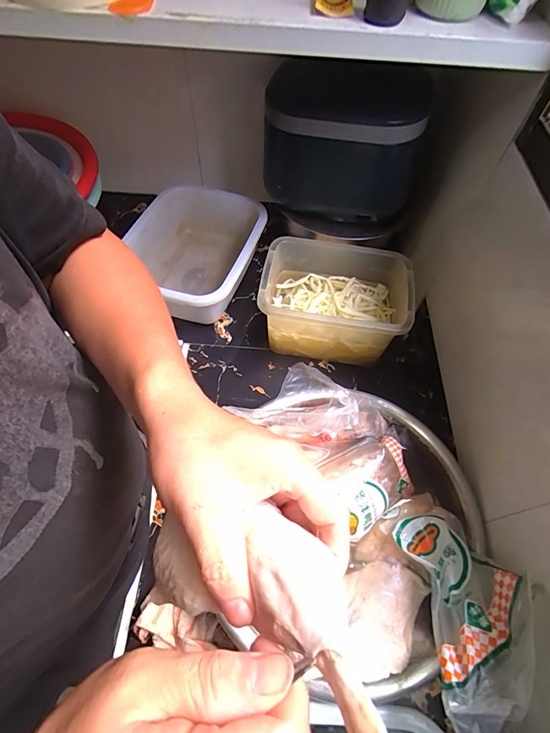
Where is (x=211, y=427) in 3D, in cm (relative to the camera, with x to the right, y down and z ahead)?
(-3.5, 3.3, 20.3)

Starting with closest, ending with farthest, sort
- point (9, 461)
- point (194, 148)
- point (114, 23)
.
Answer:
1. point (9, 461)
2. point (114, 23)
3. point (194, 148)

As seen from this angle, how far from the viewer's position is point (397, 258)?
0.608 meters

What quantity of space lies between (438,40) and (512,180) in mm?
195

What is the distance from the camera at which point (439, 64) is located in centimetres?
30.1

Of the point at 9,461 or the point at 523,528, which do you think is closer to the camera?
the point at 9,461

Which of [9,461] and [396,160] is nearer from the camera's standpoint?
[9,461]

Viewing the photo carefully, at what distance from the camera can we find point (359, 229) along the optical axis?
65.2cm

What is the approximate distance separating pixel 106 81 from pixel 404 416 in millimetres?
1103

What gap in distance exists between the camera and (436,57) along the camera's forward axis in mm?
292

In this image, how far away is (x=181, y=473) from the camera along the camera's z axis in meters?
0.184

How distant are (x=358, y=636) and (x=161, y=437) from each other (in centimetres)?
34.7

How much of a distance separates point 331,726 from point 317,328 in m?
0.486

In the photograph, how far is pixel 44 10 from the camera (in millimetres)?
377

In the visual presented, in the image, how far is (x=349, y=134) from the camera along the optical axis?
0.480 m

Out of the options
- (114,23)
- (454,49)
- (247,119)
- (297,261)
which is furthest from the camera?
(247,119)

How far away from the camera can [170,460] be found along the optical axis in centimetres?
19.0

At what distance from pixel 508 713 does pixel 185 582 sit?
0.985ft

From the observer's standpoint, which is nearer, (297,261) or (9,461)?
(9,461)

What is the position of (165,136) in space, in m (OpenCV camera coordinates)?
(-0.288, -0.606, 0.976)

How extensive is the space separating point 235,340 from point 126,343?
48.7 centimetres

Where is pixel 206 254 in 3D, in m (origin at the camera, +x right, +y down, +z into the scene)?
(-0.148, -0.243, 0.801)

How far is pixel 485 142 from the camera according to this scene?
0.434m
